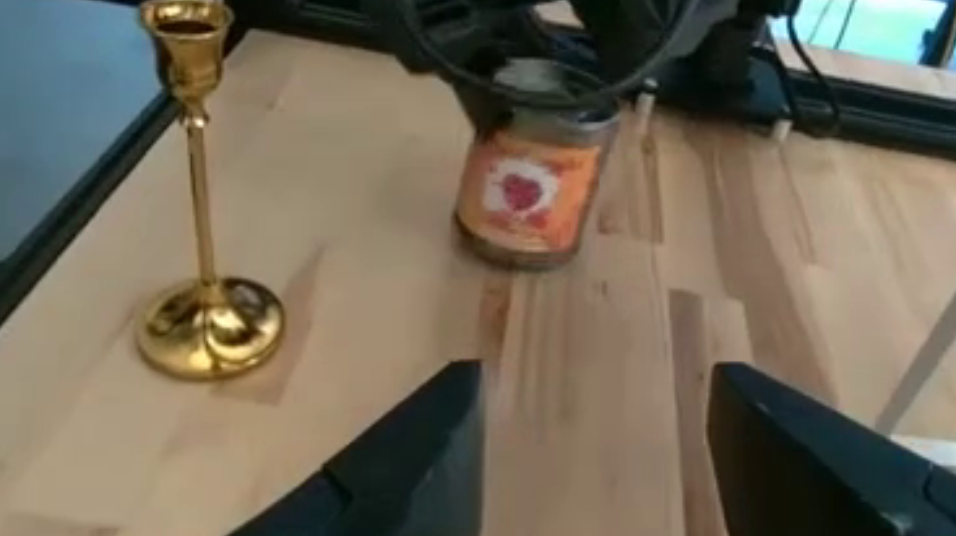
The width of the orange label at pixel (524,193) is 6.7 centimeters.
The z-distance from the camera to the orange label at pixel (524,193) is 44.1 centimeters.
